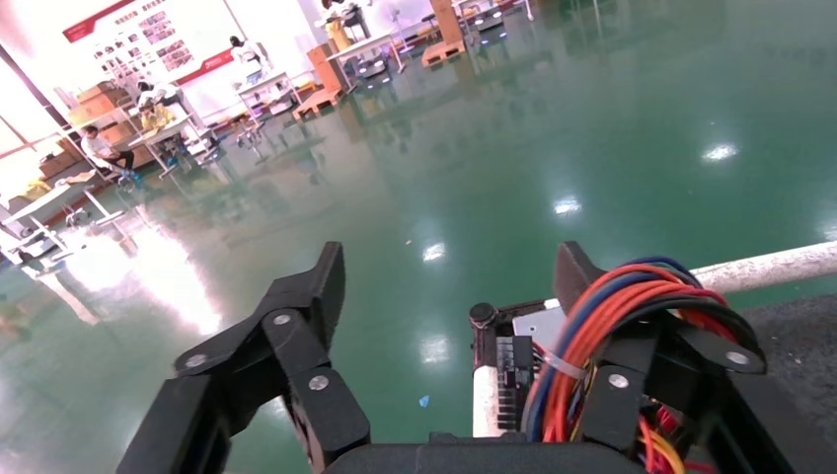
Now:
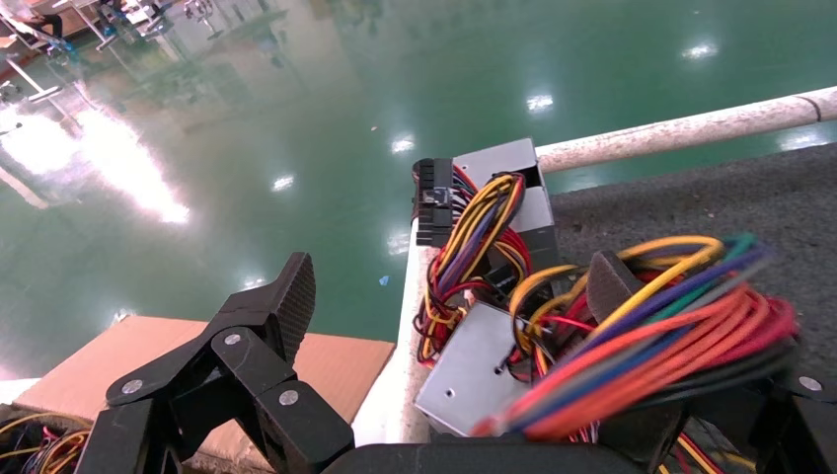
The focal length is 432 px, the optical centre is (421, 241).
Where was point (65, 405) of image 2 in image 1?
out of view
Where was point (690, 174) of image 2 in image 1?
[761, 312]
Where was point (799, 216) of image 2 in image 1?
out of view
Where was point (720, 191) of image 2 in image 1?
[800, 332]
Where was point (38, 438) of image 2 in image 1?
out of view
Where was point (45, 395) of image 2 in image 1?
out of view
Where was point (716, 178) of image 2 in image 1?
[792, 317]
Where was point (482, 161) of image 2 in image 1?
[548, 322]
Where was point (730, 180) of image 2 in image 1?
[809, 319]
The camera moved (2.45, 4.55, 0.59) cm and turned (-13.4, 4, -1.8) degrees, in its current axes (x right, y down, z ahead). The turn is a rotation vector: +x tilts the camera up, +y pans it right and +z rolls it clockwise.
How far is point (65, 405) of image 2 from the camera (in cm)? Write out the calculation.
Same point in image 1: out of view, so can't triangulate
Estimated depth ≈ 40.6 cm
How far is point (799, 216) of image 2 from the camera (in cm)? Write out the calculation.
Same point in image 1: out of view, so can't triangulate
Estimated depth ≈ 36.6 cm
